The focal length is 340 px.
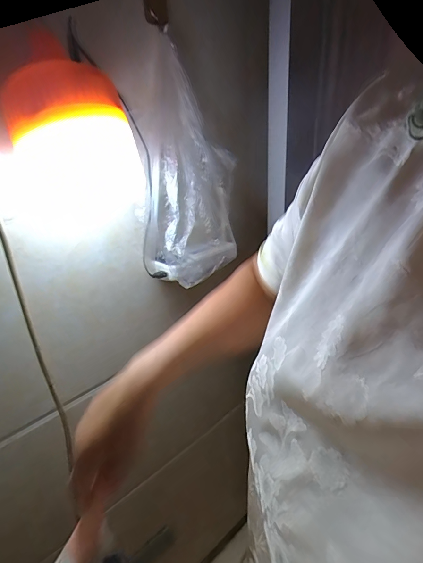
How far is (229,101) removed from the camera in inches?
21.47

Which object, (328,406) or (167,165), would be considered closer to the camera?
(328,406)

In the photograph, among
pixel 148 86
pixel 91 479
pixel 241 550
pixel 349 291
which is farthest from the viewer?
pixel 241 550

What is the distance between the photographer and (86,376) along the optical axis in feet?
1.789

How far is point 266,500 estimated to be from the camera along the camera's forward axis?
20.1 cm

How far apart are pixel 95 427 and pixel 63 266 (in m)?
0.239

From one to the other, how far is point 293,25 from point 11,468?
2.477 ft

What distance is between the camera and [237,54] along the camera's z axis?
1.724 feet

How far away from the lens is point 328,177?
217mm

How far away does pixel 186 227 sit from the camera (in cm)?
49.7

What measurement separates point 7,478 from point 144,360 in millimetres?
369

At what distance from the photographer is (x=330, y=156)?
21.7cm

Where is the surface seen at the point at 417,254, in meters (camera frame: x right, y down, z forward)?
(0.089, -0.011, 0.146)

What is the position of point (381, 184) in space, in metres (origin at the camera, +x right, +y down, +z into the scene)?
(0.093, -0.053, 0.186)

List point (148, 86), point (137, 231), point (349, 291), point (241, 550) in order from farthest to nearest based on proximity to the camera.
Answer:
point (241, 550) > point (137, 231) > point (148, 86) > point (349, 291)

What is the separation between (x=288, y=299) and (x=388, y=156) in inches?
4.37

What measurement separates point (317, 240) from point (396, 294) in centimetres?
8.5

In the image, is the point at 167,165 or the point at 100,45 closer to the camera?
the point at 100,45

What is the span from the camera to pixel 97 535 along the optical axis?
341 millimetres

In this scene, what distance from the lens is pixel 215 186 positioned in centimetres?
53.8

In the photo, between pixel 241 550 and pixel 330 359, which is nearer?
pixel 330 359

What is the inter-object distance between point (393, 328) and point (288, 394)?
77mm

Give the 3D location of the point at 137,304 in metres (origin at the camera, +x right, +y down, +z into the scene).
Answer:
(-0.122, 0.038, 0.558)
